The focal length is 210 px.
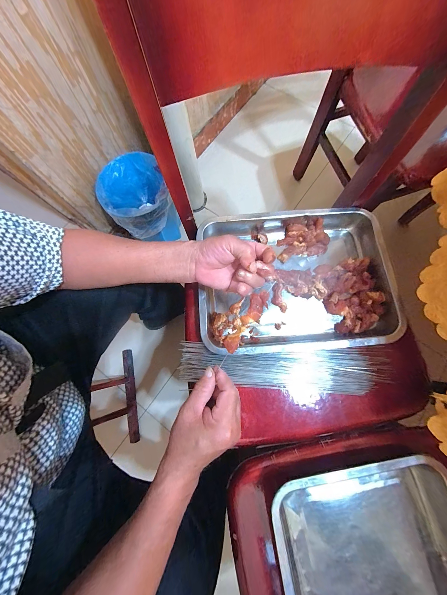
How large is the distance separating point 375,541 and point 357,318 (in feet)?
1.098

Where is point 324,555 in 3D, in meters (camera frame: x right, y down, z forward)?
(0.150, 0.382, 0.307)

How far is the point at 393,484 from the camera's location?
0.328m

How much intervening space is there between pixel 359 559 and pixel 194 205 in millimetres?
1054

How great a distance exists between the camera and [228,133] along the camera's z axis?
1096mm

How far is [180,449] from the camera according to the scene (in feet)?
0.763

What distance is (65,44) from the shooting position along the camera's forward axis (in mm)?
435

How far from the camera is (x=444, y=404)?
11.41 inches

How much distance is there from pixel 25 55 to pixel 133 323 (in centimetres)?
70.6

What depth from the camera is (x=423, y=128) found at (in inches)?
11.12

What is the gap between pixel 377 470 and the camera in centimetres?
29.8

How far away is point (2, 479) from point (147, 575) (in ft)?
0.588

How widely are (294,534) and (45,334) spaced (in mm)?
517

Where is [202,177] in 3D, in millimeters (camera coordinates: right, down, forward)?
(-106, -606, 1042)

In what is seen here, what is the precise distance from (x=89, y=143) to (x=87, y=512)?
0.820 m

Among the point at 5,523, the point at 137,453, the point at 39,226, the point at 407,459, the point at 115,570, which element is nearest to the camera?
the point at 5,523

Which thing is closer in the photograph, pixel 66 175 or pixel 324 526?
pixel 324 526

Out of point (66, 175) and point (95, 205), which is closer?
point (66, 175)

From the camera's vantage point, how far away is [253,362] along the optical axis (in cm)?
36.9

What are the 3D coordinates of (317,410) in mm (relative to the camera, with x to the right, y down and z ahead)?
(164, 198, 363)

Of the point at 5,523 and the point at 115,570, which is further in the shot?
the point at 115,570

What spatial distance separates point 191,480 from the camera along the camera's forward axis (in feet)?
0.770

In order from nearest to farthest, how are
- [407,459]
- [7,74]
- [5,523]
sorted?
[5,523] → [407,459] → [7,74]
